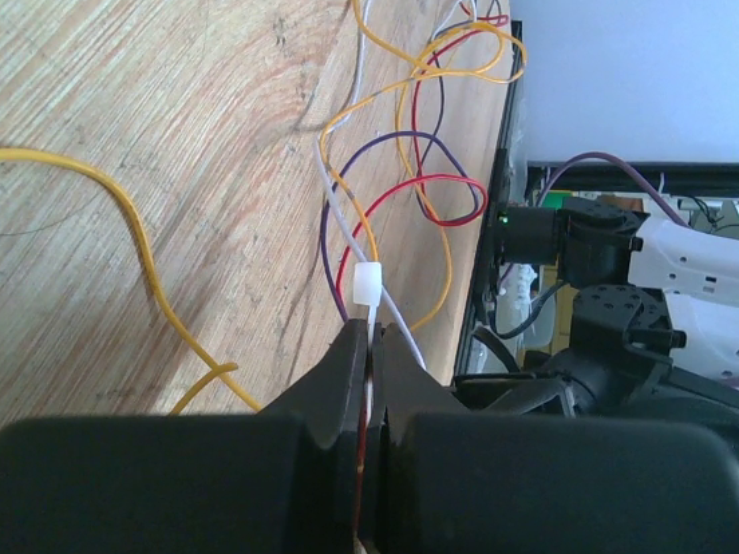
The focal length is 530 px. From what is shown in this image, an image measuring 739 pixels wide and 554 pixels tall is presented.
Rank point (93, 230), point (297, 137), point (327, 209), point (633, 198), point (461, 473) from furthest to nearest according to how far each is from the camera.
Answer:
point (633, 198), point (327, 209), point (297, 137), point (93, 230), point (461, 473)

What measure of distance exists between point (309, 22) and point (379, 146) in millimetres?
80

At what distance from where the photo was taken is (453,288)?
17.25 inches

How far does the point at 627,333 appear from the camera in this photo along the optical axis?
14.06 inches

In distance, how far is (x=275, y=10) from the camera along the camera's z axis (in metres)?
0.160

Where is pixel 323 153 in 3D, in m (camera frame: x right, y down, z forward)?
(-0.017, -0.046, 0.196)

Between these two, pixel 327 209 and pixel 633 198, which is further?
pixel 633 198

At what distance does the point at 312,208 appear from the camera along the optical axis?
194 millimetres

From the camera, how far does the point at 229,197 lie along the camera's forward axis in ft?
0.482

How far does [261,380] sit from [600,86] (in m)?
0.759

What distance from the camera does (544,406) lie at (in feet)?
0.812

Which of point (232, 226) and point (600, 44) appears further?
point (600, 44)

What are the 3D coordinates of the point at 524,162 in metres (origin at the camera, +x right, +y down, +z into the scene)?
(0.251, -0.186, 0.848)

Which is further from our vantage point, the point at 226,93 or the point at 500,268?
the point at 500,268

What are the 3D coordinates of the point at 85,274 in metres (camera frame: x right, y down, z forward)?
(-0.057, 0.000, 0.105)

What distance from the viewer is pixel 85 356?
10.7cm

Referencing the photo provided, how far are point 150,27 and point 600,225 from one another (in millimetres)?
479

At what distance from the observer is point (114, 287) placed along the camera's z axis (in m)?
0.112

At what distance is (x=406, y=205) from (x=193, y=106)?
0.182 meters

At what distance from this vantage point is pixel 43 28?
0.304ft

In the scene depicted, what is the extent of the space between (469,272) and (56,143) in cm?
42.6

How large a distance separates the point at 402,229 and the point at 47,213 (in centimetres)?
21.5

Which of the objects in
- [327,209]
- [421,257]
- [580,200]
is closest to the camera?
[327,209]
